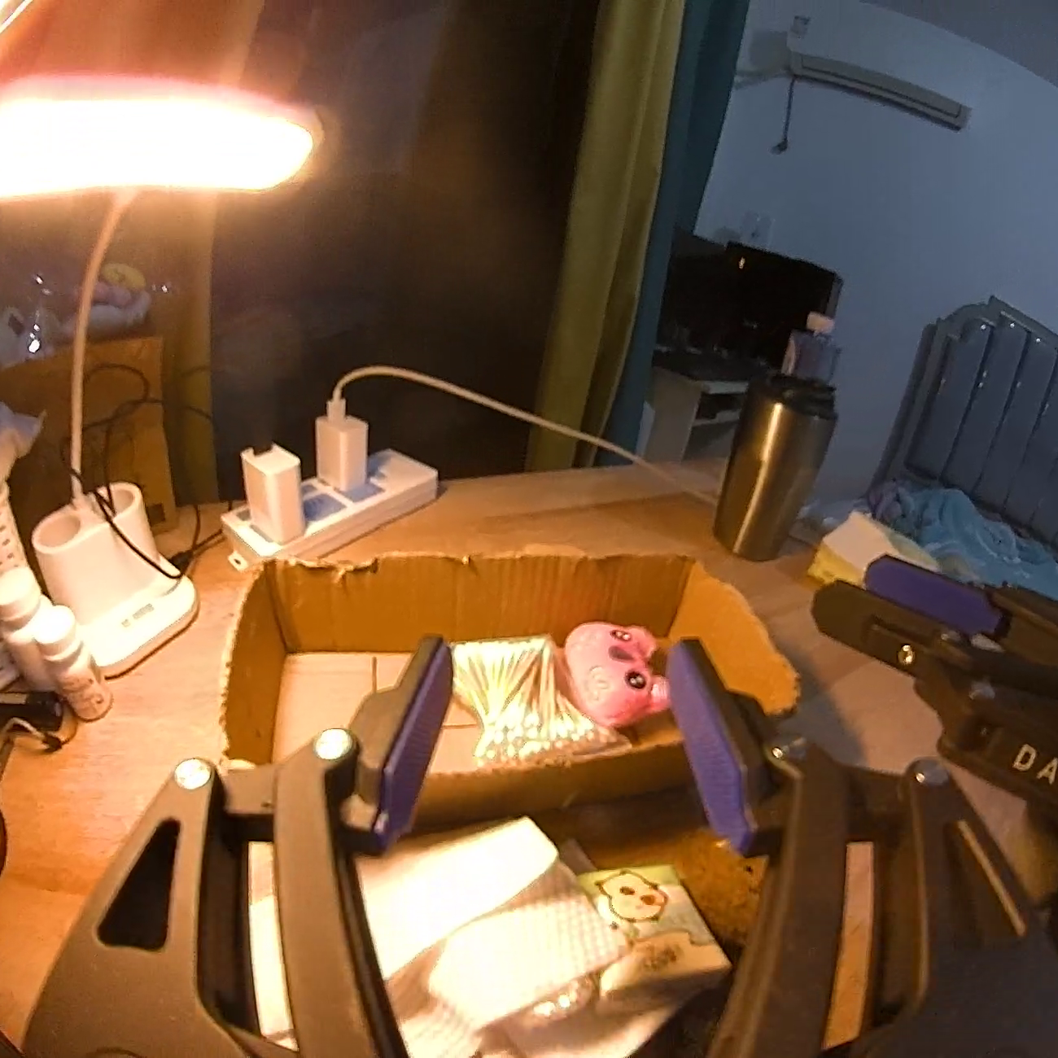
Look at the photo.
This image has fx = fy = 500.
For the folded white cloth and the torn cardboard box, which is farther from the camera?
Looking at the folded white cloth and the torn cardboard box, the one further back is the torn cardboard box.
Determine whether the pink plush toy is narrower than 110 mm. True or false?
true
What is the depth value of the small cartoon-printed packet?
From the viewpoint of this photo, the small cartoon-printed packet is 138 mm away.
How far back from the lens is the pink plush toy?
The camera sees the pink plush toy at a depth of 253 mm.
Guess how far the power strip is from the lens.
The distance from the camera to the power strip comes out to 354 mm.
